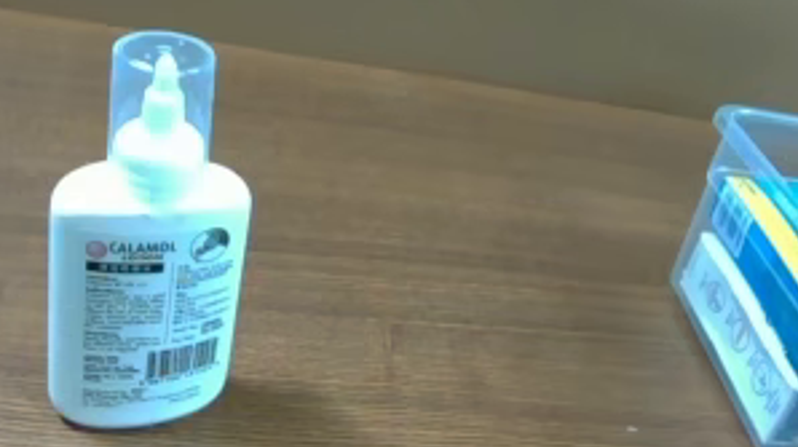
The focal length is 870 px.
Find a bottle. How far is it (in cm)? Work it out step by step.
Position in the image: (148, 207)
Edge pixels: (49, 230), (247, 230)
Size in the image = 247 - 49 = 198 px
Physical size ≈ 6.0 cm
Distance from the camera = focal length * physical size / size in the image = 870 * 6.0 / 198 = 26.4 cm
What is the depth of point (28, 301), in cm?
35.4
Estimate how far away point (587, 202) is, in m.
0.530
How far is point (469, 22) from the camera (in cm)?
62.2
